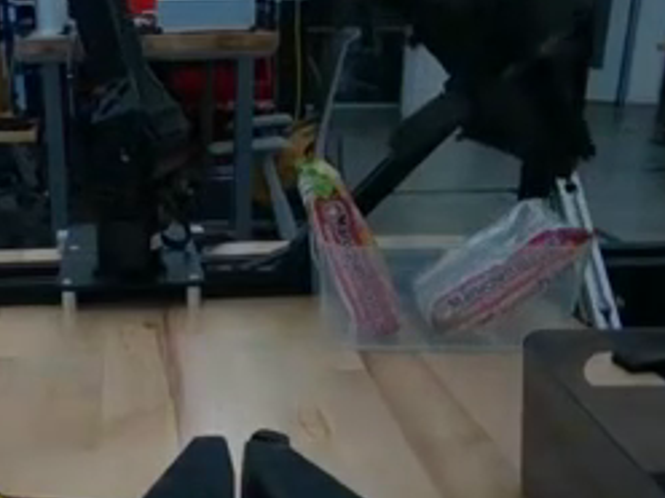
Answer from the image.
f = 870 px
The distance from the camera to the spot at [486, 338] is 0.69 m.
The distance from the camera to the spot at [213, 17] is 2.62 m.
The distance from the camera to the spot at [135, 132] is 0.70 m.
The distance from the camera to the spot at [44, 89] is 2.52 m.
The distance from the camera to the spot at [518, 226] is 0.69 m.
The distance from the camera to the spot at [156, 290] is 0.74 m.
